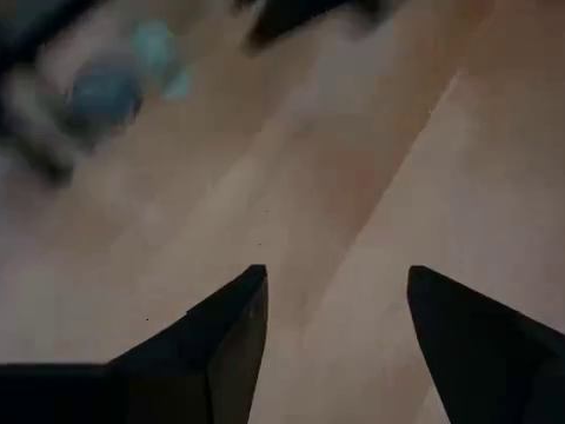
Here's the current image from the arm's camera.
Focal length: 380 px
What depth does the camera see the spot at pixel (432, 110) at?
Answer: Roughly 0.335 m
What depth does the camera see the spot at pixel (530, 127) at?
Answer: Roughly 0.311 m
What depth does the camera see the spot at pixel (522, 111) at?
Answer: Roughly 0.320 m
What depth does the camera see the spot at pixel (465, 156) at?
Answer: Roughly 0.308 m
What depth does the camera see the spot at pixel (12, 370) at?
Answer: Roughly 0.035 m
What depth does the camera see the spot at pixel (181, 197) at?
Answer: Roughly 0.333 m
